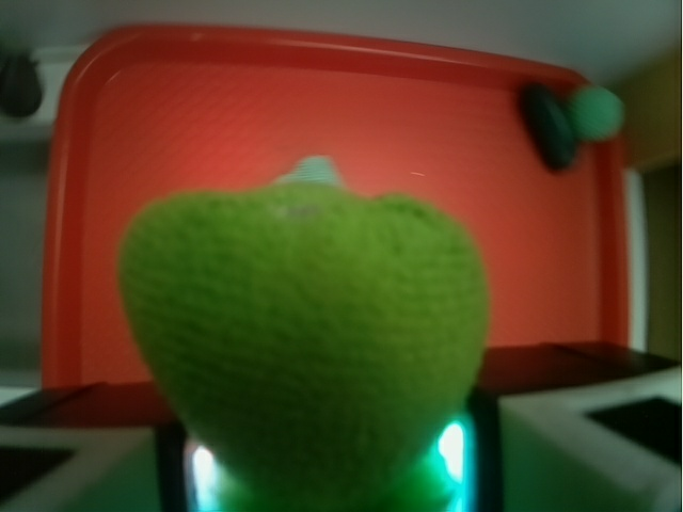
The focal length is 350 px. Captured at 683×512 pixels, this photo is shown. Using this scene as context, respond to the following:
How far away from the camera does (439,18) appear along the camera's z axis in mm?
215

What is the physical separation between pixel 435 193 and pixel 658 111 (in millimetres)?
178

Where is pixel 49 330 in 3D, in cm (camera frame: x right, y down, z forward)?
(-16.8, 4.2, 20.4)

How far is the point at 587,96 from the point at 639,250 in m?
0.135

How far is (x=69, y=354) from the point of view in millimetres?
212

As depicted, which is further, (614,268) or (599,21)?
(614,268)

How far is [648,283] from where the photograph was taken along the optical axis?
0.271 m

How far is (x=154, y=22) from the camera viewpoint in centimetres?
21.1

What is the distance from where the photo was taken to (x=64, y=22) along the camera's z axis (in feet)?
0.659

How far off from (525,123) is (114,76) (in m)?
0.291

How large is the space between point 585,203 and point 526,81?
10.3cm

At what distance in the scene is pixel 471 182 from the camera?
9.77 inches

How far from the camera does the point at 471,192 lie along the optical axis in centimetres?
24.8

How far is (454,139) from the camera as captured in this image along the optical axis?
24.7 centimetres

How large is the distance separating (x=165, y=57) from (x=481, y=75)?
0.716 ft

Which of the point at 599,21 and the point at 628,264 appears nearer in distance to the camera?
the point at 599,21

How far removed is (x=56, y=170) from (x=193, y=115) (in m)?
0.091

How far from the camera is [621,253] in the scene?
0.253 meters

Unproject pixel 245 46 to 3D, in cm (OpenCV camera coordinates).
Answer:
(-5.1, -13.9, 22.1)

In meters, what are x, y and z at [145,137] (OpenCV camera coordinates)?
(-0.116, -0.080, 0.222)
